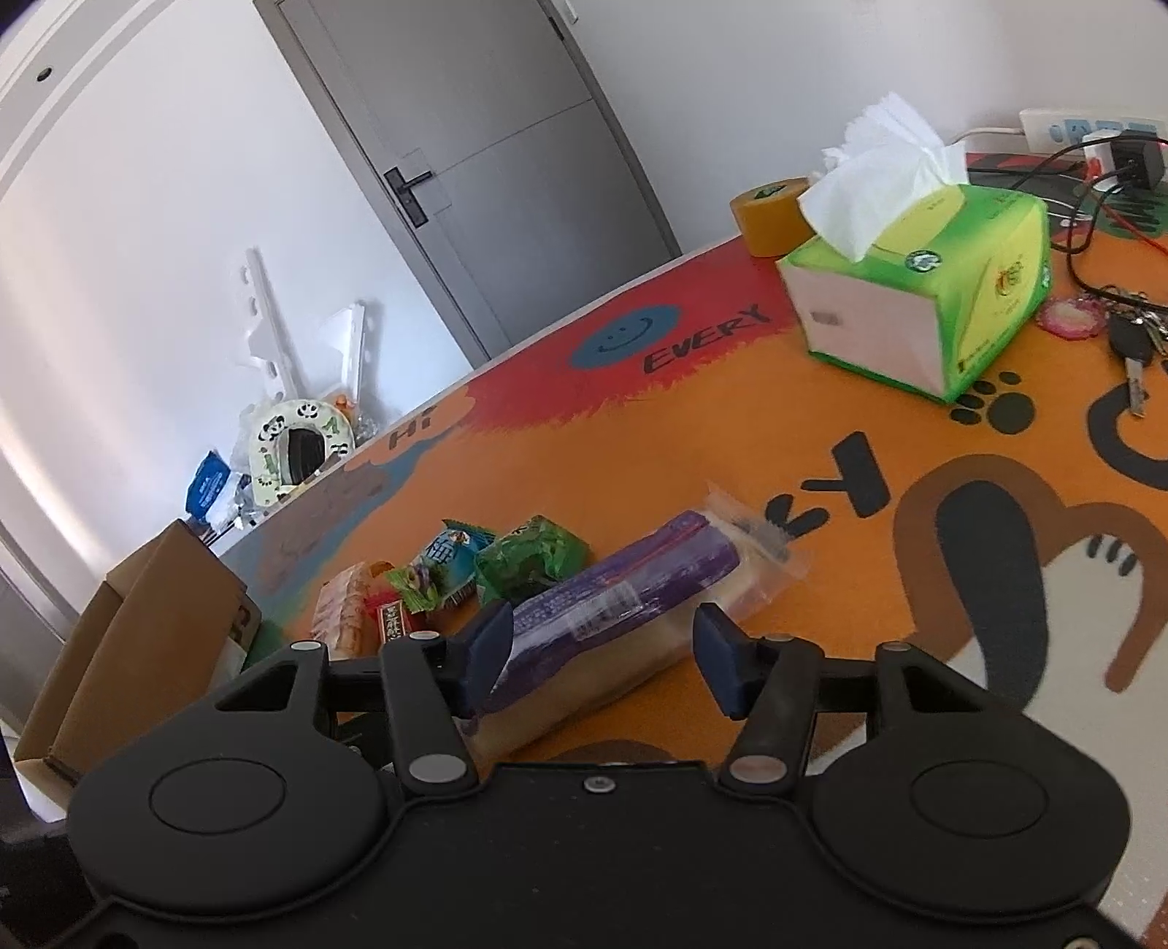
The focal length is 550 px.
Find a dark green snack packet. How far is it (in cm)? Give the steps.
Position in the image: (533, 558)
Edges: (477, 586), (574, 535)
Span in the image = √((574 − 477)² + (586 − 535)²) = 110 px
Physical span ≈ 4.6 cm
Depth = focal length × physical span / span in the image = 550 × 4.6 / 110 = 23.0 cm
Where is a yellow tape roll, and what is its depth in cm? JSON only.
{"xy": [768, 215], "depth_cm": 39.8}
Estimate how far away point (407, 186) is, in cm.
153.9
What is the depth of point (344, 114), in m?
1.351
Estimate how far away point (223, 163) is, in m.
1.286
